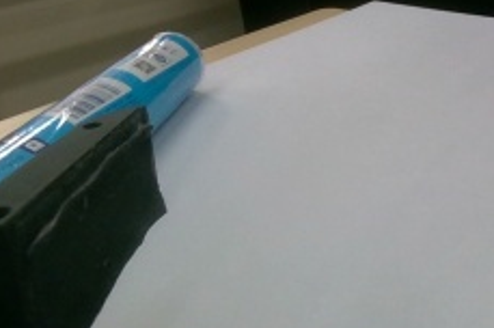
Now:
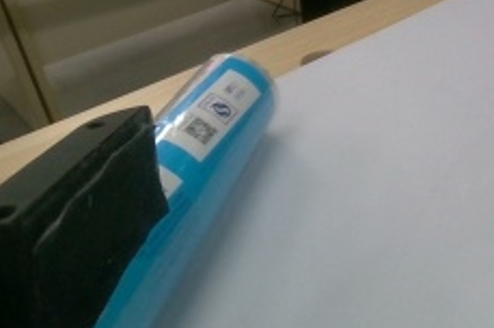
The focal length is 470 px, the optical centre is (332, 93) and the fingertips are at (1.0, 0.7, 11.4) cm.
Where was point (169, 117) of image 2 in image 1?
[120, 64]
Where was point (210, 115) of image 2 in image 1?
[151, 60]
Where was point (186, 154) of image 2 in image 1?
[133, 76]
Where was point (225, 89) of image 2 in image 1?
[162, 48]
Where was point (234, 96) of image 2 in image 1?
[168, 52]
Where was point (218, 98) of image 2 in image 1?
[157, 52]
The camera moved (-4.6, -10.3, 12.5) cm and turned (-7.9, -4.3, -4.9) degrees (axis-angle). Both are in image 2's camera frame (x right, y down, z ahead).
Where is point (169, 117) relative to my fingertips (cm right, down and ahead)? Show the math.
Match in image 1: (120, 64)
Lens distortion: small
Corrected for the turn = (120, 64) rotated by (7.9, 4.3, 4.9) degrees = (163, -17)
Disparity in y = -17 − 117 = -134 px
Pixels from centre = -17 − 93 = -110 px
Depth = (focal length × move down − pixels from centre × move ahead) ÷ disparity = (470 × (-10.3) − (-110) × 12.5) ÷ (-134) = (-4841 − (-1375)) ÷ (-134) = -3466 ÷ (-134) = 25.9 cm
Right of the camera = (x − centre x) × depth ÷ focal length = (169 − 332) × 25.9 ÷ 470 = -9.0 cm
Down from the camera = (y − centre y) × depth ÷ focal length = (117 − 93) × 25.9 ÷ 470 = 1.3 cm
Offset = (right, down, depth) − fingertips = (-9.0, 1.3, 25.9) − (1.0, 0.7, 11.4) = (-10.0, 0.6, 14.5) cm
Is that point where the fingertips would close? no
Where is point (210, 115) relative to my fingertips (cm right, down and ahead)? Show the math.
Match in image 1: (151, 60)
Lens distortion: small
Corrected for the turn = (151, 60) rotated by (7.9, 4.3, 4.9) degrees = (193, -18)
Disparity in y = -18 − 115 = -133 px
Pixels from centre = -18 − 93 = -111 px
Depth = (focal length × move down − pixels from centre × move ahead) ÷ disparity = (470 × (-10.3) − (-111) × 12.5) ÷ (-133) = (-4841 − (-1387.5)) ÷ (-133) = -3453.5 ÷ (-133) = 26.0 cm
Right of the camera = (x − centre x) × depth ÷ focal length = (210 − 332) × 26.0 ÷ 470 = -6.7 cm
Down from the camera = (y − centre y) × depth ÷ focal length = (115 − 93) × 26.0 ÷ 470 = 1.2 cm
Offset = (right, down, depth) − fingertips = (-6.7, 1.2, 26.0) − (1.0, 0.7, 11.4) = (-7.7, 0.5, 14.6) cm
Is that point where the fingertips would close? no
